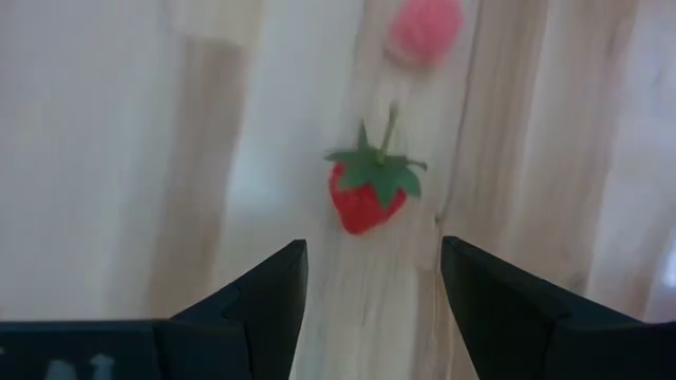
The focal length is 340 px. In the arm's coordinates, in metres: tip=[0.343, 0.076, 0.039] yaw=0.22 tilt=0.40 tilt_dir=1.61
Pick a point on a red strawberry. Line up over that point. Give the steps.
Red strawberry: pixel (365, 195)
Where the gripper would land: (357, 240)
Offset right in the image ≈ 0.002 m
Offset up in the image ≈ 0.020 m
Image right, in the arm's axes = (cos(yaw), sin(yaw)) = (cos(0.22), sin(0.22)) = (0.976, 0.218)
Image up, in the arm's axes = (-sin(yaw), cos(yaw)) = (-0.218, 0.976)
Move = offset right × image right + offset up × image up = 0.002 × (0.976, 0.218) + 0.020 × (-0.218, 0.976) = (-0.002, 0.020) m
Target = tip + move = (0.343, 0.076) + (-0.002, 0.020) = (0.341, 0.096) m
Distance to move = √((-0.002)² + 0.020²) = 0.02010 m
Lined up to begin with (within 0.02 m)? 0.02010 ≥ 0.02, so no
